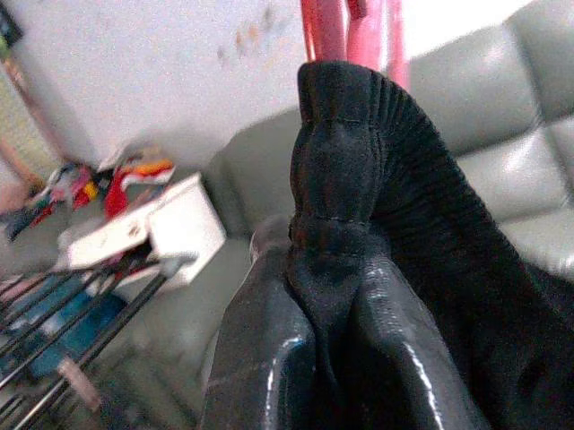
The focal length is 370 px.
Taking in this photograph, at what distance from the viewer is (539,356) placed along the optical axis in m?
0.09

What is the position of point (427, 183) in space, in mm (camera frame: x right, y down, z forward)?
(33, -8, 86)

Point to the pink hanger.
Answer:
(353, 27)

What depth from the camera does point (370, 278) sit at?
0.06 m

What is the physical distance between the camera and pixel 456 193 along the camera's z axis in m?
0.09

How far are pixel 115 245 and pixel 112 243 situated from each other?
1.3 centimetres

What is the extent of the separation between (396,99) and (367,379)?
5.2 cm

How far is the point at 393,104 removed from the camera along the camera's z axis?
7.2 cm

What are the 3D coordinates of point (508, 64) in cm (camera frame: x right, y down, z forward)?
(56.7, -39.1, 92.8)

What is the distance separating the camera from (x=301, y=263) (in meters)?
0.06

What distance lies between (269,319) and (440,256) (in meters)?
0.06

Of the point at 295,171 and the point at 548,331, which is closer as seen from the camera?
the point at 295,171

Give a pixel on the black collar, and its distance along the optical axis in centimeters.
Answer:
(350, 160), 6.3 centimeters

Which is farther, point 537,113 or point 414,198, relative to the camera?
point 537,113

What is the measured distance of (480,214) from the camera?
0.09 meters

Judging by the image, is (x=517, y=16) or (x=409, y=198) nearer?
(x=409, y=198)

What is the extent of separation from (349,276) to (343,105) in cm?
3.1

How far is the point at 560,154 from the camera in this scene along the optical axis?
0.95m

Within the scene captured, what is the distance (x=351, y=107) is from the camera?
0.07 m
